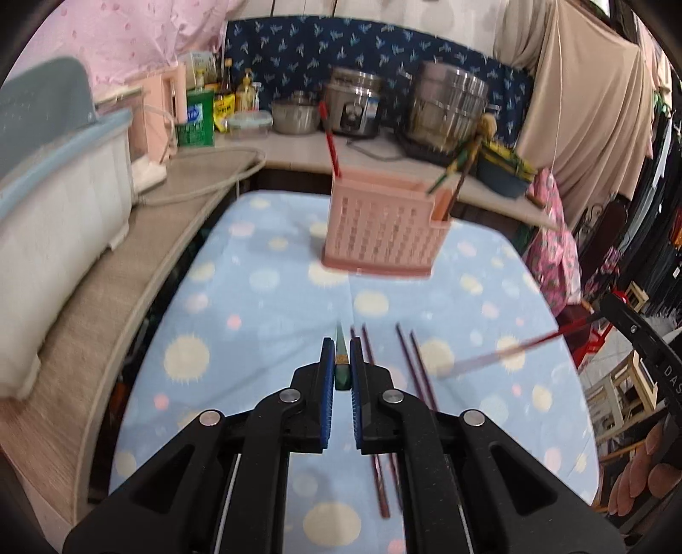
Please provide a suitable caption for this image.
A black two-fingered gripper holds a green-ended stick above a covered table in a domestic kitchen area.
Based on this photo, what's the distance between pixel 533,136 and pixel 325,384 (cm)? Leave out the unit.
137.4
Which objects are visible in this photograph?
The photograph shows a pink basket holding utensils, several chopsticks, metal pots, a rice cooker, bottles, a large plastic container and hanging fabrics.
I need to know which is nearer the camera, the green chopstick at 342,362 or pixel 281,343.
green chopstick at 342,362
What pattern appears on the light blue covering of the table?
Dots of various sizes and colours
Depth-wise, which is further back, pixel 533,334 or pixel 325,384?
pixel 533,334
